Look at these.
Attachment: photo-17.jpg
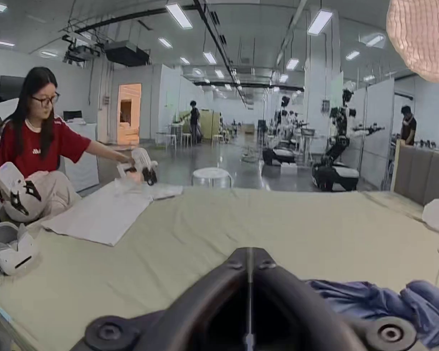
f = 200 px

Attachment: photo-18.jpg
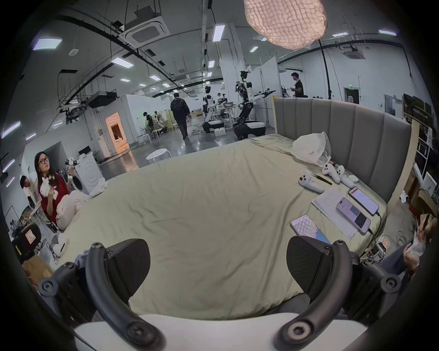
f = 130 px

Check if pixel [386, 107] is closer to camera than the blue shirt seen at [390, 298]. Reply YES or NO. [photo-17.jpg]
NO.

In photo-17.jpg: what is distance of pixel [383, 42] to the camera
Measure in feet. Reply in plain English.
Somewhere near 15.5 ft.

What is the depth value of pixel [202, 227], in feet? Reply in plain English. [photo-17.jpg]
Maybe 2.5 ft.

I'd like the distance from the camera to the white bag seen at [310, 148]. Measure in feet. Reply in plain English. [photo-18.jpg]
Depth: 2.0 ft.

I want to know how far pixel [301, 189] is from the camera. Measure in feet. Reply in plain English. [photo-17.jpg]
The camera is 9.1 ft from pixel [301, 189].

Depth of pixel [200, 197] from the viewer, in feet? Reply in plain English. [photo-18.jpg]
Maybe 1.9 ft.

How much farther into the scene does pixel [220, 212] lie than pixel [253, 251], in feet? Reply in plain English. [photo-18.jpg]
Pixel [220, 212] is farther by 0.5 ft.

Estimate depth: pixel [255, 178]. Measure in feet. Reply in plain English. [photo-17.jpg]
Roughly 11.5 ft.

